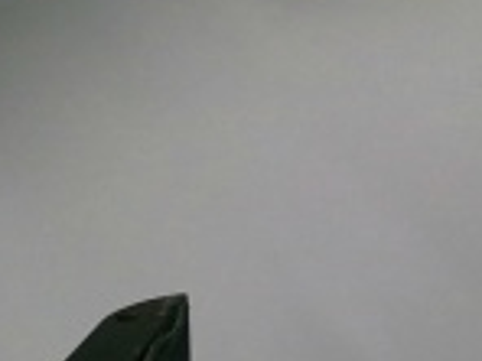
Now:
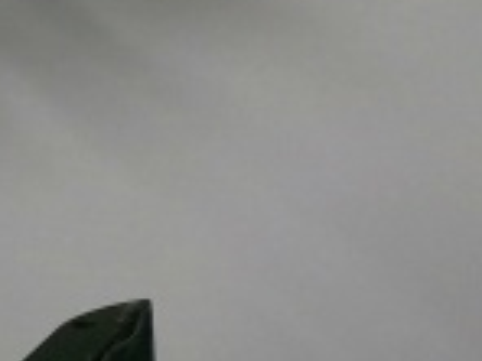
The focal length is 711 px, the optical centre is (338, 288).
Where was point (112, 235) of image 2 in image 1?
[239, 227]
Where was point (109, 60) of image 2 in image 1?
[240, 46]
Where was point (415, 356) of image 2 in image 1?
out of view
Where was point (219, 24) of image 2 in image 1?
[352, 17]
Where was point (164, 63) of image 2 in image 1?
[295, 54]
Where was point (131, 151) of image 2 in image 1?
[261, 142]
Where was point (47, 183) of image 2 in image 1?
[176, 168]
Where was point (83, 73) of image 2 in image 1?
[214, 57]
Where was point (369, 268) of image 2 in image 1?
out of view
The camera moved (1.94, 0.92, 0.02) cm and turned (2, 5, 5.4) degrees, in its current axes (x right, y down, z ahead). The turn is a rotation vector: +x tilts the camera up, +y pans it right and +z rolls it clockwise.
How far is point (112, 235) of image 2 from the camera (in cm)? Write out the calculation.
In image 1: (239, 227)
Lens distortion: small
Without the rotation = (239, 227) rotated by (-2, -5, -5.4) degrees = (171, 264)
Shift in x = 171 - 112 = 59 px
Pixels from centre = 171 - 338 = -167 px
Depth = (focal length * move right - pixels from centre * move ahead) / shift = (711 * 1.94 - (-167) * 0.02) / 59 = (1379.34 - (-3.34)) / 59 = 1382.68 / 59 = 23.4 cm
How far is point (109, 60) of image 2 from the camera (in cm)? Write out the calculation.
In image 1: (240, 46)
Lens distortion: small
Without the rotation = (240, 46) rotated by (-2, -5, -5.4) degrees = (156, 83)
Shift in x = 156 - 109 = 47 px
Pixels from centre = 156 - 338 = -182 px
Depth = (focal length * move right - pixels from centre * move ahead) / shift = (711 * 1.94 - (-182) * 0.02) / 47 = (1379.34 - (-3.64)) / 47 = 1382.98 / 47 = 29.4 cm
